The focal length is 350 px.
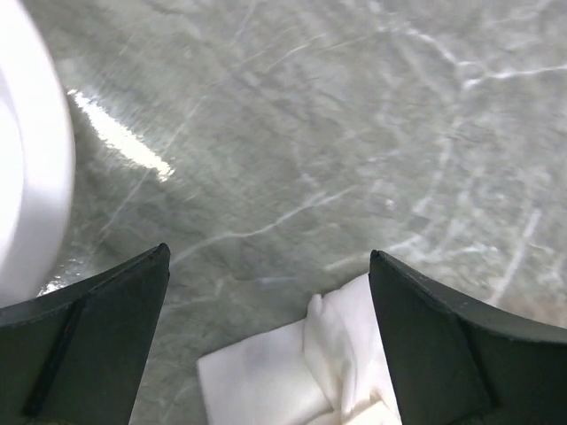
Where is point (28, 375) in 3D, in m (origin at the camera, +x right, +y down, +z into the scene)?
(-0.050, 0.032, 0.068)

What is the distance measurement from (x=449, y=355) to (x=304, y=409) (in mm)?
170

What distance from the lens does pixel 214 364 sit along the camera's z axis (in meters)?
0.200

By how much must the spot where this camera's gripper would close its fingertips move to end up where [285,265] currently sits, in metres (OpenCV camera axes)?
(0.008, 0.013, 0.064)

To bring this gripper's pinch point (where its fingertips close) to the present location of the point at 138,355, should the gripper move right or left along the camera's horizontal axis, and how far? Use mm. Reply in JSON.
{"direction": "left", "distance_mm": 44}

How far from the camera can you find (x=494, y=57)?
0.901ft

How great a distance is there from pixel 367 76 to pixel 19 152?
7.81 inches

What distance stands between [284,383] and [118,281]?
0.152 meters

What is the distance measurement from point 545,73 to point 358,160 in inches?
8.42

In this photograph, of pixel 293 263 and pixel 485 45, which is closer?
pixel 293 263

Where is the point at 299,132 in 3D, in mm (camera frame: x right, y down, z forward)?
(10, -50, 210)

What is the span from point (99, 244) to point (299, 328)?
0.126m

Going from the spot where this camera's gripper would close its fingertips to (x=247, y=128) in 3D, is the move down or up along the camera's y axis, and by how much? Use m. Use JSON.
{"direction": "up", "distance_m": 0.066}

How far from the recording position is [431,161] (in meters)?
0.255

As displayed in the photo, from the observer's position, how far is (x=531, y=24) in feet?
0.948

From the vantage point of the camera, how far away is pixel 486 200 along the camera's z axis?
0.928ft

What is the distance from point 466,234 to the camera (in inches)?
10.87

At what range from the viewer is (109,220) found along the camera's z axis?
0.564ft

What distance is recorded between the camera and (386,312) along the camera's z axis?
0.407 ft

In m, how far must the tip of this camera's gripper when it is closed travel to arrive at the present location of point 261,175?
0.067

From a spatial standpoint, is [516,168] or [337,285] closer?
[337,285]

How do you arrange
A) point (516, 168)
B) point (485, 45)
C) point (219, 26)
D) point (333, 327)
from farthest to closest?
point (516, 168) > point (485, 45) > point (333, 327) > point (219, 26)

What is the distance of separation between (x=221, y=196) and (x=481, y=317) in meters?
0.144

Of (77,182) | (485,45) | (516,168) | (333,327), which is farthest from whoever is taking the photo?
(516,168)

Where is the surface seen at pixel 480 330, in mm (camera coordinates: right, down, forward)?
(38, 22, 66)

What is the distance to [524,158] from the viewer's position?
298 millimetres

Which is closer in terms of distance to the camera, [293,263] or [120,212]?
[120,212]
